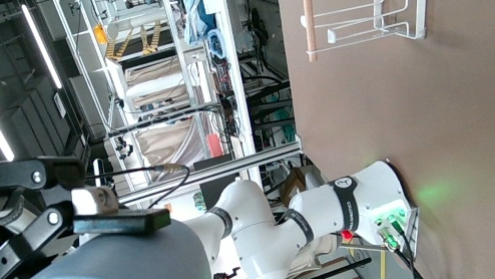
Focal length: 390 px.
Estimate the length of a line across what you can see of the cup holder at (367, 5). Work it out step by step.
Real size ≈ 20.4 cm
Endpoints: (303, 5), (426, 5)
Apparent size = 426 − 303 = 123 px
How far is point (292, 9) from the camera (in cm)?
123.5
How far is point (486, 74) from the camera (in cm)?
55.4
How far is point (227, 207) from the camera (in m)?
0.86
